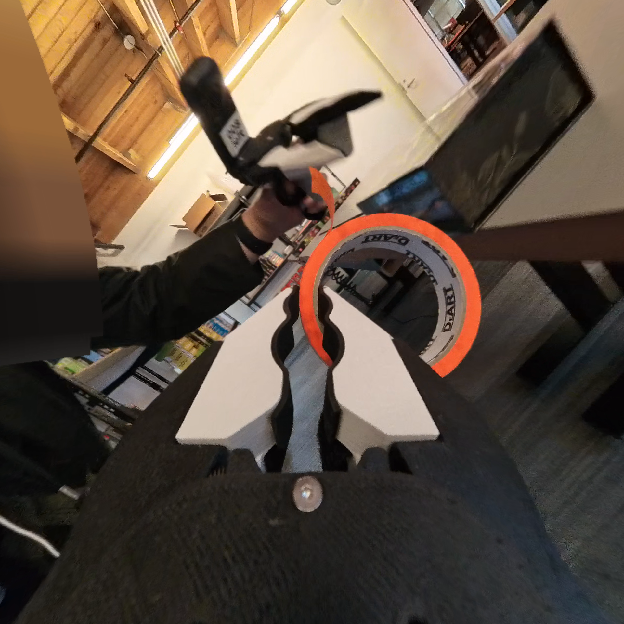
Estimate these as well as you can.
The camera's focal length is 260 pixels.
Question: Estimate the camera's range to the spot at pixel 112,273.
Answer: The z-distance from the camera to the spot at pixel 112,273 is 39.8 cm.

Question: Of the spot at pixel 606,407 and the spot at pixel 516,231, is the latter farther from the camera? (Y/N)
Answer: N

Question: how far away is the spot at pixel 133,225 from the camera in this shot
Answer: The distance from the camera to the spot at pixel 133,225 is 421.9 cm.

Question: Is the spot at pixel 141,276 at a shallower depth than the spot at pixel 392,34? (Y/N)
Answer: Y

